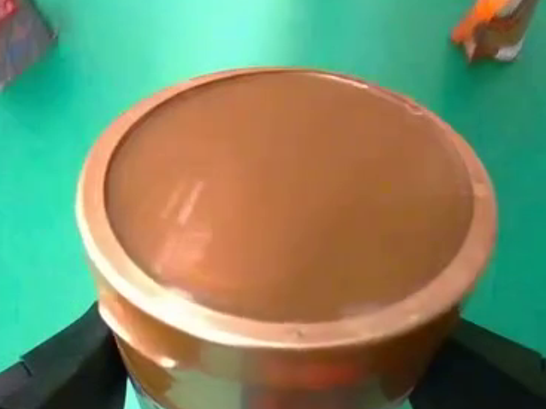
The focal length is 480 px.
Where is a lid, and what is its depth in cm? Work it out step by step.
Position in the image: (287, 205)
Opposite edges: (81, 205), (494, 205)
Size in pixels = 494 - 81 = 413 px
True size ≈ 6.0 cm
Depth = focal length * true size / size in pixels = 480 * 6.0 / 413 = 7.0 cm
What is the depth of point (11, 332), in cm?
27.8
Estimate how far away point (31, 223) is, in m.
0.298
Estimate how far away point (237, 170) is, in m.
0.075
